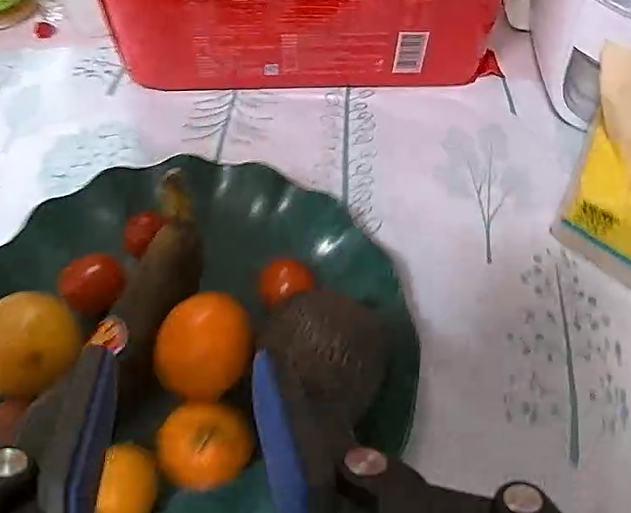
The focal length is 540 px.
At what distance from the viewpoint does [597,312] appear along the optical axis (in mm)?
294

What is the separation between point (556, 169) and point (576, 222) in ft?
0.223

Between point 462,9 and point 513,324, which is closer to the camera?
point 513,324

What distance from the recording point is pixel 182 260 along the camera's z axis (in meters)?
0.249

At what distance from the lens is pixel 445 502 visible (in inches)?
3.23

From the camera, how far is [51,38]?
429 millimetres

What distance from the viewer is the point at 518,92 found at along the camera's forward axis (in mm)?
398

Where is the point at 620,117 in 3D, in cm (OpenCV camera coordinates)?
(18.8, -7.6, 27.5)

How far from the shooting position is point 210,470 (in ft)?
0.692

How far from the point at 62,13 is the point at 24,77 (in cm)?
8.9

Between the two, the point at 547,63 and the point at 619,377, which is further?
the point at 547,63

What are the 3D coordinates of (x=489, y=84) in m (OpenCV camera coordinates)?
(0.146, -0.133, 0.401)

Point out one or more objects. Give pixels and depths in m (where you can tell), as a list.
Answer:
- yellow-orange fruit (24, 342): 0.215 m
- dark green scalloped plate (366, 231)
- dark brown banana (159, 283): 0.243 m
- dark avocado (326, 345): 0.214 m

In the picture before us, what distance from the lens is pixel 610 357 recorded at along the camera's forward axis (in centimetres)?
27.9

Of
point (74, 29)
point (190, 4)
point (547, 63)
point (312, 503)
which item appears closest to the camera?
point (312, 503)

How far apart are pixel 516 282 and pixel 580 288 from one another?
0.045m

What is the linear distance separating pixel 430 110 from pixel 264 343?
0.238 m

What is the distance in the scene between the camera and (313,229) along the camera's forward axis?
294 millimetres
